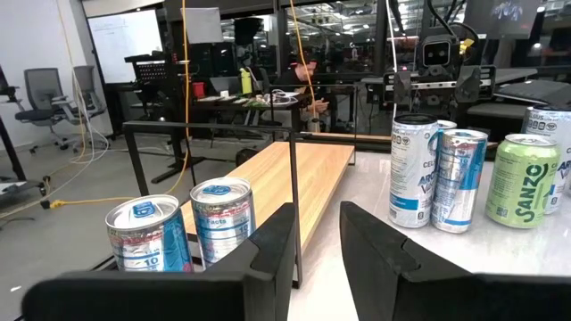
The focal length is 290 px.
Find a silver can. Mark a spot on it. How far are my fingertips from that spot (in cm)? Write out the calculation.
Where the fingertips would meet: pixel (314, 213), depth ~ 11.0 cm
Silver can: pixel (220, 196), depth ~ 23.9 cm
Forward = object depth - fingertip depth = 23.9 - 11.0 = 12.9 cm
Right of the fingertips ~ -6.6 cm
Down from the fingertips ~ 0.8 cm
Straight-line distance = sqrt(forward**2 + right**2 + down**2) = sqrt(12.9**2 + (-6.6)**2 + 0.8**2) = 14.5 cm
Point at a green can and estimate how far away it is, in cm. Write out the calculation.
Location: (528, 155)
Edges: (509, 226), (533, 135)
Span in pixels = sqrt((533 - 509)**2 + (226 - 135)**2) = 94 px
Actual span ~ 12.9 cm
Distance = focal length * actual span / span in pixels = 290 * 12.9 / 94 = 39.8 cm
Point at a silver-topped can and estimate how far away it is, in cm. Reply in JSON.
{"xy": [548, 121], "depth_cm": 39.3}
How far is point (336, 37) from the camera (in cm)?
331.5
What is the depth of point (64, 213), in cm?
227.5
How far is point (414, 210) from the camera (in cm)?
39.6
